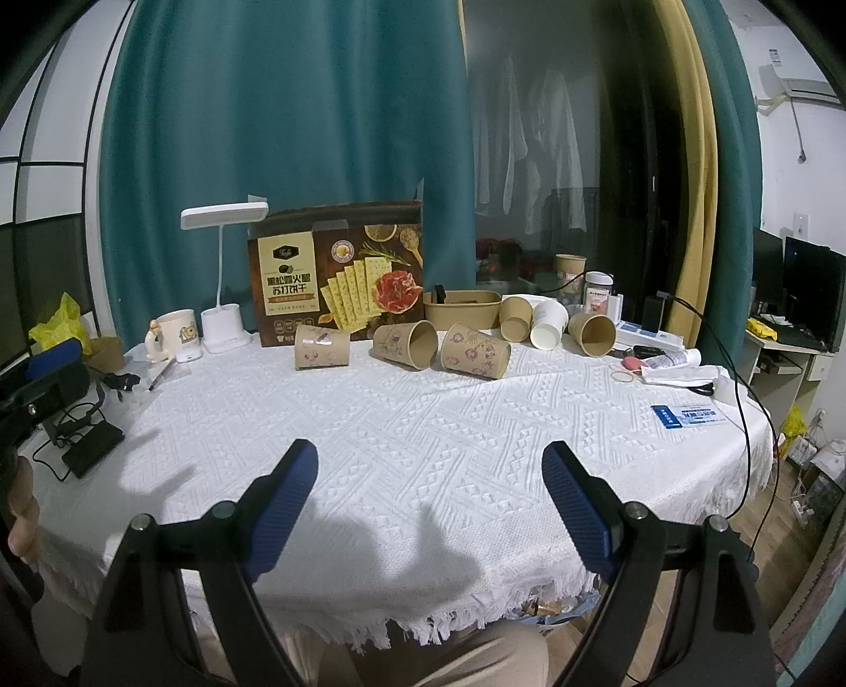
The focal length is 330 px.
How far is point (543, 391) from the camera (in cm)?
41.8
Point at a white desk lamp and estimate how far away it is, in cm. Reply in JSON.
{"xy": [224, 332], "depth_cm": 58.7}
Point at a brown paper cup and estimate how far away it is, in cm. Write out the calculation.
Location: (471, 351)
Edge pixels: (442, 343), (508, 360)
Apparent size = sqrt((508 - 442)^2 + (360 - 343)^2) = 68 px
Actual size ≈ 9.4 cm
Distance from the camera = focal length * actual size / apparent size = 330 * 9.4 / 68 = 45.6 cm
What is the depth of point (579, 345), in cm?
55.7
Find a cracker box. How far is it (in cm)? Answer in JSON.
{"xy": [345, 268], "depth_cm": 55.9}
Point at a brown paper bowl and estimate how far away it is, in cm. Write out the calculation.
Location: (318, 346)
Edge pixels: (322, 327), (322, 366)
Apparent size = 366 - 327 = 39 px
Actual size ≈ 6.0 cm
Distance from the camera = focal length * actual size / apparent size = 330 * 6.0 / 39 = 50.8 cm
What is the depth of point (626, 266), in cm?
105.7
